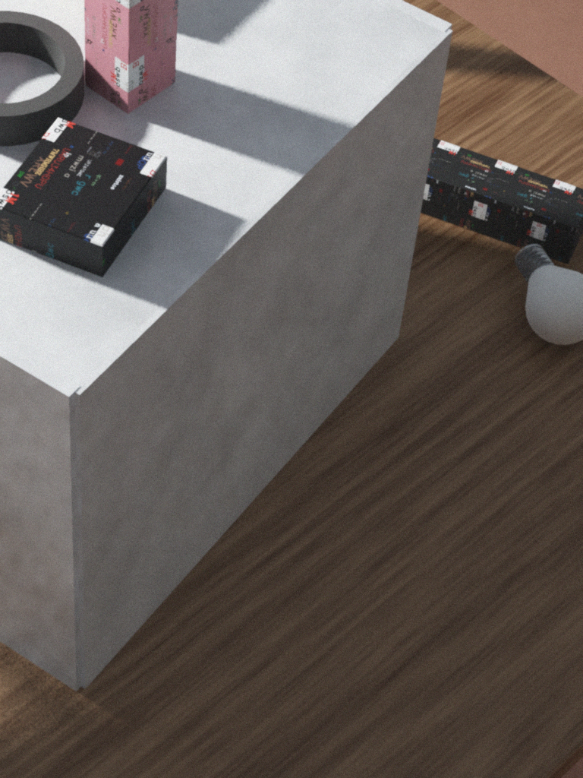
Prompt: I'd like the distance from the camera to the surface at [565, 559]. (in m) Number only.
Response: 1.35

Prompt: Straight-line distance, the surface at [131, 432] to the bulb near [552, 297], in m? Number only.
Response: 0.46

Prompt: Can you estimate how far the surface at [78, 102] is from the box near [502, 200], in m? Number only.
Response: 0.47

Prompt: Which is closer to where the photo was taken from, the surface at [131, 432] or the box near [502, 200]?
Response: surface at [131, 432]

Prompt: Is it the bulb near [552, 297] or the surface at [272, 162] that's farther from the camera?
Response: bulb near [552, 297]

Prompt: From the camera, how far is the surface at [175, 318], in m? Number only.
Response: 1.08

